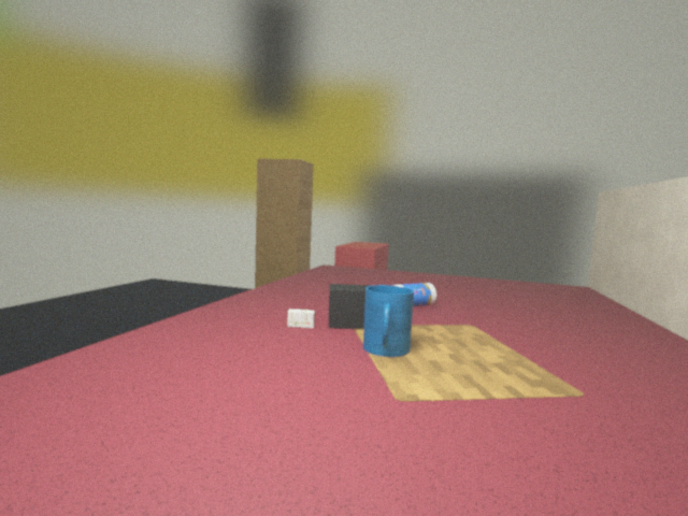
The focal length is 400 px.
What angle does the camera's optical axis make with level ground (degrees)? Around 7 deg
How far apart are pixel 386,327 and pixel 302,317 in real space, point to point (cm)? Around 23.7 cm
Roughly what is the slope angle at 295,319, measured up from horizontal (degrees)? Around 90 deg
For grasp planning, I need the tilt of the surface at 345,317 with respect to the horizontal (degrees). Around 90 deg
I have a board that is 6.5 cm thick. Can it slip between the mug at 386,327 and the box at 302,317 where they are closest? Yes
